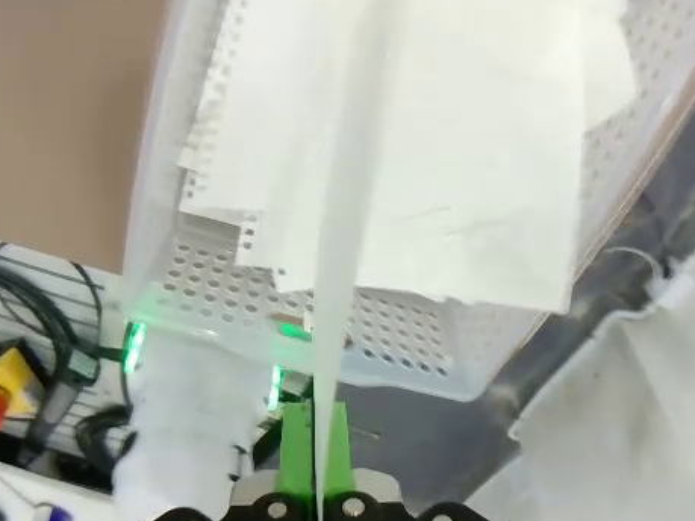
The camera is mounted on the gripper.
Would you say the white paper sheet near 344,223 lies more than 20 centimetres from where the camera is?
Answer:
Yes
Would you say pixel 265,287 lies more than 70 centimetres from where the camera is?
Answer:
No
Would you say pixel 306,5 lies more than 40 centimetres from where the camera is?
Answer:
No
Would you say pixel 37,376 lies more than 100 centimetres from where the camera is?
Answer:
No
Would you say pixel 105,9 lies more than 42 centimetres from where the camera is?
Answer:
No
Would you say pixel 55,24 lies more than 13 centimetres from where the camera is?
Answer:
Yes
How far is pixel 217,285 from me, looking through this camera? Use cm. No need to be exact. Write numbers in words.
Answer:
Thirty-two centimetres
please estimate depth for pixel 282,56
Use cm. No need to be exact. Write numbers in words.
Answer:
Twenty-five centimetres
